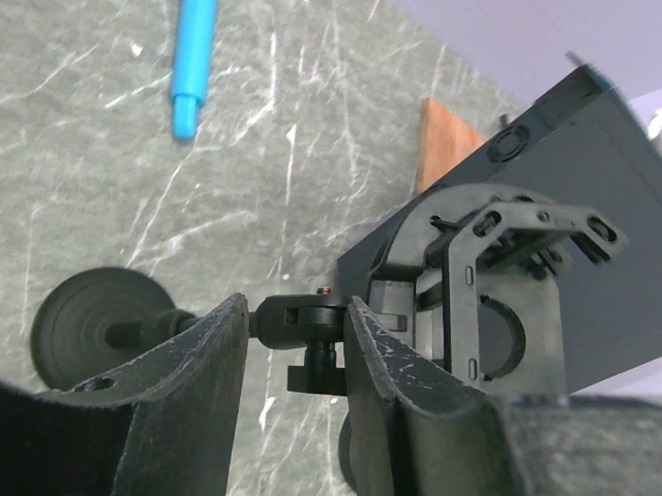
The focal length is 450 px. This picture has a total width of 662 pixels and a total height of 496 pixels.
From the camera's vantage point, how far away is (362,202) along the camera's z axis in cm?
55.9

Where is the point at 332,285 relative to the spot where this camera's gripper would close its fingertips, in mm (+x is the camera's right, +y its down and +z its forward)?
(13, 24, 356)

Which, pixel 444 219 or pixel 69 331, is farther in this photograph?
pixel 69 331

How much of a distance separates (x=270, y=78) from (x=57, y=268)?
0.301m

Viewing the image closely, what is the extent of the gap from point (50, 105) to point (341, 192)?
0.309 meters

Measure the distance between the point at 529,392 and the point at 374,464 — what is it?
12.1 centimetres

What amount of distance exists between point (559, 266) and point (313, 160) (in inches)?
14.79

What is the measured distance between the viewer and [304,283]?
18.88 inches

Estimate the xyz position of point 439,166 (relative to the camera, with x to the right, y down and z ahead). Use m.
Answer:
(0.156, -0.118, 0.655)

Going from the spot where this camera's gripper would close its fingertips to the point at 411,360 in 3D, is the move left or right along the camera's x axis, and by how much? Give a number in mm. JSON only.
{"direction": "right", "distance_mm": 29}

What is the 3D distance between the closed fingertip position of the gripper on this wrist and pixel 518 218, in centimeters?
8.0

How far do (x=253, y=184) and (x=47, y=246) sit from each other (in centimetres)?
19.9

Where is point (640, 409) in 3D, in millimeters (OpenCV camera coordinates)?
(23, 12, 34)

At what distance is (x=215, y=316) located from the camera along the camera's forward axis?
4.65 inches

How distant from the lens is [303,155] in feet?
1.672

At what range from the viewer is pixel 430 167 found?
25.29 inches

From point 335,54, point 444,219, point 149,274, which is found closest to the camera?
point 444,219

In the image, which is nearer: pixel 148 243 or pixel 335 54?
pixel 148 243

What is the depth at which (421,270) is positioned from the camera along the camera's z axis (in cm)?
15.3

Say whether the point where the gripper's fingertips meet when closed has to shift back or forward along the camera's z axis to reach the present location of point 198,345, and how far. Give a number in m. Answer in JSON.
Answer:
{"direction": "back", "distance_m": 0.052}

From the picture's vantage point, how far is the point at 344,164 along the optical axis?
1.802 feet

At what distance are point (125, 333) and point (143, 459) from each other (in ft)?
0.948

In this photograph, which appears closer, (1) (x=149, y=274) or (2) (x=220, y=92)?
(1) (x=149, y=274)

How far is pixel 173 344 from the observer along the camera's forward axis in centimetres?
9.7

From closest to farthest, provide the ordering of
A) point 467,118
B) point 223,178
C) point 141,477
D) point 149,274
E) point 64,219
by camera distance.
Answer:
1. point 141,477
2. point 64,219
3. point 149,274
4. point 223,178
5. point 467,118

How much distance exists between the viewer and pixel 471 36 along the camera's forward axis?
0.732 meters

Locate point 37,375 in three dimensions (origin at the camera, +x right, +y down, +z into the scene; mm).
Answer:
(-213, 93, 312)
